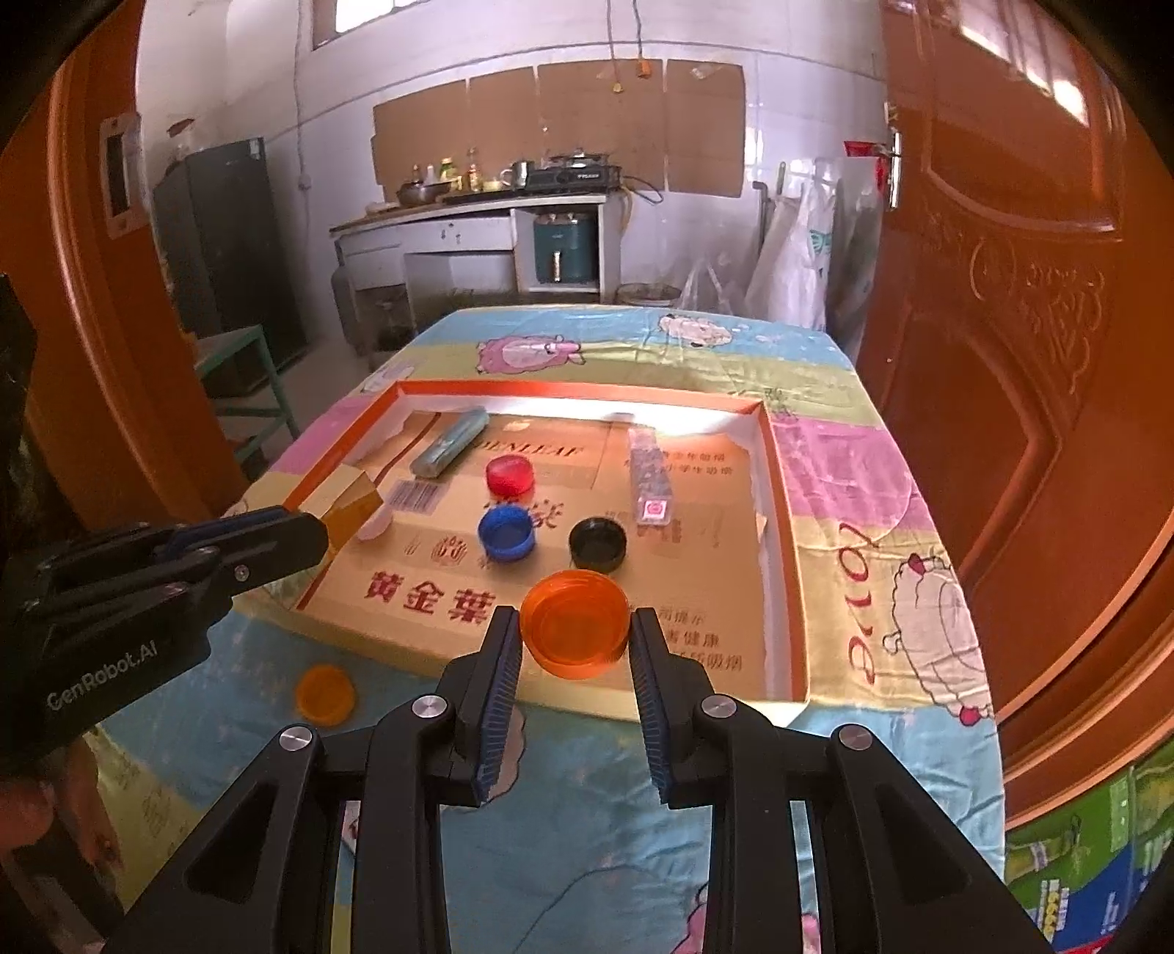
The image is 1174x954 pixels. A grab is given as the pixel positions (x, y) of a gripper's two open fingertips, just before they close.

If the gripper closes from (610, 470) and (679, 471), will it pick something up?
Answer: Yes

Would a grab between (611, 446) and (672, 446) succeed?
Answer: Yes

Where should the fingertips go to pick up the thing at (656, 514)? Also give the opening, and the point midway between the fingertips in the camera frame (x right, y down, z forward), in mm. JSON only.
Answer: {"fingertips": [[613, 477], [678, 476]], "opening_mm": 41, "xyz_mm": [42, -16, 281]}

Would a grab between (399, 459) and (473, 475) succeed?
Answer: Yes

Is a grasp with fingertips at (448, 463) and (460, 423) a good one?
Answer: No

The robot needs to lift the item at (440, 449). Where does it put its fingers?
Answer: [[426, 434], [476, 462]]

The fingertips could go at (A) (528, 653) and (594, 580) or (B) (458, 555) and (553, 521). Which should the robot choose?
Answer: B

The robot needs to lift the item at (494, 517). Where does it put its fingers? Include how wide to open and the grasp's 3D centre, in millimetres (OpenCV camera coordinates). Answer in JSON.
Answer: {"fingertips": [[462, 551], [553, 531]], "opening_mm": 52, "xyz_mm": [-39, 21, 248]}

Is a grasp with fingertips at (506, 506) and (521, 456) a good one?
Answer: Yes

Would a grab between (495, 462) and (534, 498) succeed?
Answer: Yes

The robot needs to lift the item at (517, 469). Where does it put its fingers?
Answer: [[471, 487], [549, 473]]

